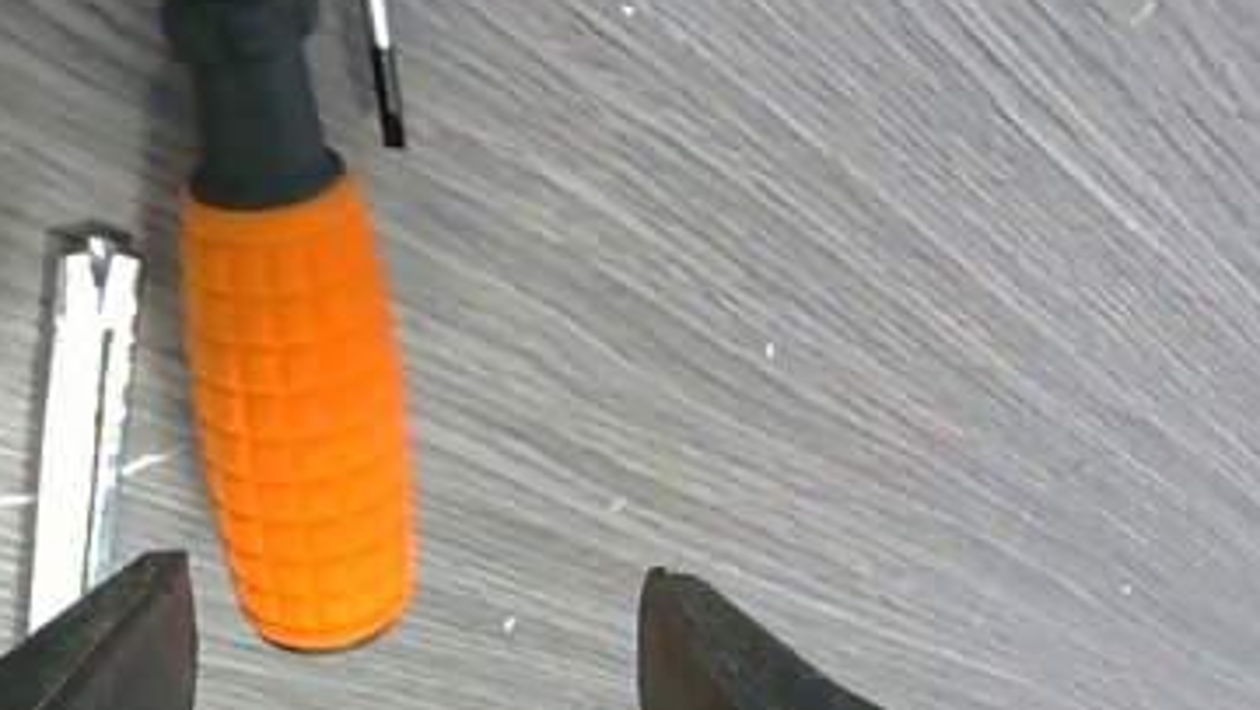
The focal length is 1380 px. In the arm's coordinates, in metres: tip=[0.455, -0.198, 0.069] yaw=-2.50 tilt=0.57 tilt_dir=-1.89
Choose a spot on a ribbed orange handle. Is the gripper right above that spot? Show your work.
Ribbed orange handle: pixel (285, 313)
Going straight down, the gripper lands at: (324, 479)
Error right in the image ~ -0.002 m
Error up in the image ~ 0.022 m
Image right, in the arm's axes = (cos(yaw), sin(yaw)) = (cos(-2.50), sin(-2.50)) = (-0.801, -0.598)
Image up, in the arm's axes = (-sin(yaw), cos(yaw)) = (0.598, -0.801)
Move = error right * image right + error up * image up = -0.002 * (-0.801, -0.598) + 0.022 * (0.598, -0.801) = (0.015, -0.016) m
New position = tip + move = (0.455, -0.198) + (0.015, -0.016) = (0.470, -0.214) m
Length of the move = sqrt(0.015**2 + (-0.016)**2) = 0.022 m
Lined up (within 0.02 m)? 0.022 >= 0.02, so no
